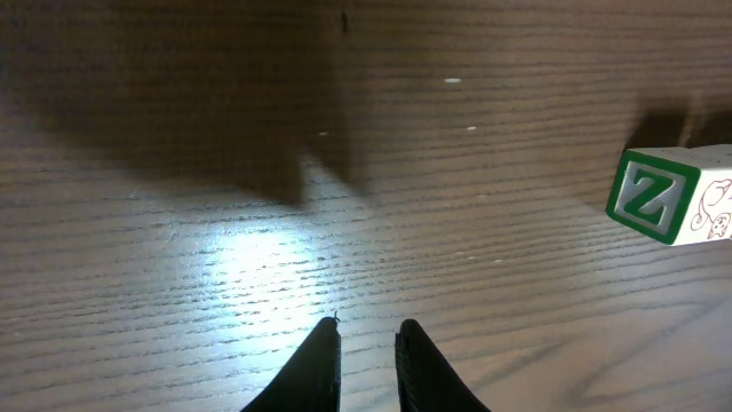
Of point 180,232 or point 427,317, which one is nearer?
point 180,232

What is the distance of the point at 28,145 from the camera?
0.311ft

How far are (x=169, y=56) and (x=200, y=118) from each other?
1.7 centimetres

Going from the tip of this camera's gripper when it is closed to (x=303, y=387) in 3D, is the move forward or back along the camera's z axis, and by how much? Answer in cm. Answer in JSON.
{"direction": "back", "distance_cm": 3.4}

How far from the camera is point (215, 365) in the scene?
0.442 feet

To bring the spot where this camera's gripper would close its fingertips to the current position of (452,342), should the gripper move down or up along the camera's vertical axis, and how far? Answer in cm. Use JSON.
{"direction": "down", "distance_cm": 2.7}

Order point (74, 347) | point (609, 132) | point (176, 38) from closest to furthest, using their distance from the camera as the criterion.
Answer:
point (176, 38) → point (74, 347) → point (609, 132)

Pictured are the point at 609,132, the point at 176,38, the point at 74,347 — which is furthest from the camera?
the point at 609,132

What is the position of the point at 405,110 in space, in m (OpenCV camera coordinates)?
(0.012, -0.031, 0.119)

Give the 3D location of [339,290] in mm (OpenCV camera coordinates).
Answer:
(-11, 31, 137)

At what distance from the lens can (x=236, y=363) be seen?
0.137m

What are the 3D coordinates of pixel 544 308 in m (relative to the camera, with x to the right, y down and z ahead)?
(0.083, 0.048, 0.174)

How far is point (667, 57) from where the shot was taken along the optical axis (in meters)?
0.140

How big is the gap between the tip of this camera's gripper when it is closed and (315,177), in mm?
52

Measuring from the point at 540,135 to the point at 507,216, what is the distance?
1.30 inches

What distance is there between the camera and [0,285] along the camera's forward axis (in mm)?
105

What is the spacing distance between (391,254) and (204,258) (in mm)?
64

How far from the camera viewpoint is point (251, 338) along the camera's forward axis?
135 millimetres

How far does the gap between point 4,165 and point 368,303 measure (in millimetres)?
117

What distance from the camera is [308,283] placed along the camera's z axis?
13.3cm

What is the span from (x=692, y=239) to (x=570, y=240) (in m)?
0.041

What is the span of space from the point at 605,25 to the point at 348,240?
0.384 ft

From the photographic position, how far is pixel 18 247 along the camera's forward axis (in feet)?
0.338

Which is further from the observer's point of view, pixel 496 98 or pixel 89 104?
pixel 496 98

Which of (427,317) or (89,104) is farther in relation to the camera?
(427,317)

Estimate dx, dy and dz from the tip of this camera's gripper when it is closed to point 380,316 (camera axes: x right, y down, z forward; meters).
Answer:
(0.006, 0.010, 0.052)

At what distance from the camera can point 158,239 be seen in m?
0.113
